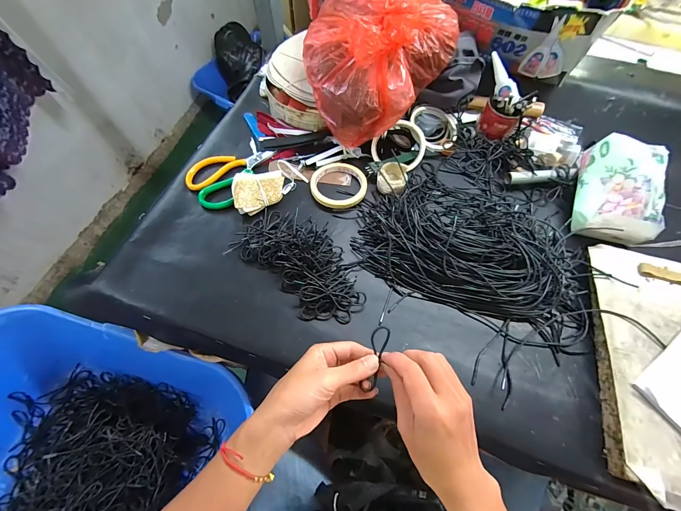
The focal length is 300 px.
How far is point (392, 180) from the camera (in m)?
0.477
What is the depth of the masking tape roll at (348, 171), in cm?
50.2
